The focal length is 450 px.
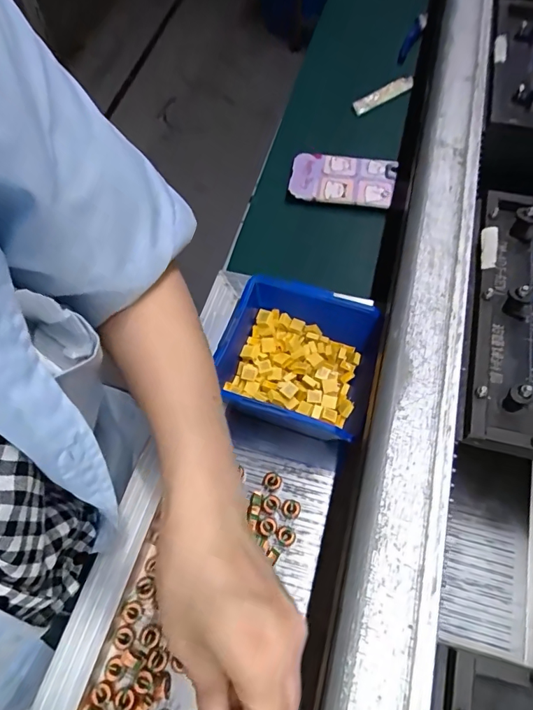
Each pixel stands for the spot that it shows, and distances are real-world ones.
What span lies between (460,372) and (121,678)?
320 millimetres

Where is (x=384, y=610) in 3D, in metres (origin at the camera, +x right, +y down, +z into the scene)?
(0.062, 0.134, 0.227)

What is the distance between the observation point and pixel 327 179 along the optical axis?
554 millimetres

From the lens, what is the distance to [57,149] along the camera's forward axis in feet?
0.702

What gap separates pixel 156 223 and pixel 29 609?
0.220 metres

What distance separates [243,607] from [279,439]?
0.697 feet

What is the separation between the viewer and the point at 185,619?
0.655 feet

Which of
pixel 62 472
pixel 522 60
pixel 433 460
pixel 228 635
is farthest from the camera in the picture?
pixel 522 60

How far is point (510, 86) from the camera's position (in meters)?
0.480

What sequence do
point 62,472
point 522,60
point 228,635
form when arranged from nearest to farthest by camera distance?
1. point 228,635
2. point 62,472
3. point 522,60

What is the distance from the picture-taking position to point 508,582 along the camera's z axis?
33.0 centimetres

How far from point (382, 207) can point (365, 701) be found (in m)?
0.479

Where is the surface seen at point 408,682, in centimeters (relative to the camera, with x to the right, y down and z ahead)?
(7.0, 16.1, 21.1)

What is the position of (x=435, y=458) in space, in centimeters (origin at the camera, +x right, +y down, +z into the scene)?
(10.3, 6.3, 26.9)

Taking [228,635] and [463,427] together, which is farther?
[463,427]

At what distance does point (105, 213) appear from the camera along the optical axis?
242 mm

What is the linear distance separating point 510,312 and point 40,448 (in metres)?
0.315

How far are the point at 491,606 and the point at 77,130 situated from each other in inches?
15.86

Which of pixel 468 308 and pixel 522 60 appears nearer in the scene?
pixel 468 308

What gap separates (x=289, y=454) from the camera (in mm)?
395

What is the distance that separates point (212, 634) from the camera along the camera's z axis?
19.2 centimetres

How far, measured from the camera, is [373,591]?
23.2 cm

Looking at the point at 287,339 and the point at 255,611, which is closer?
the point at 255,611
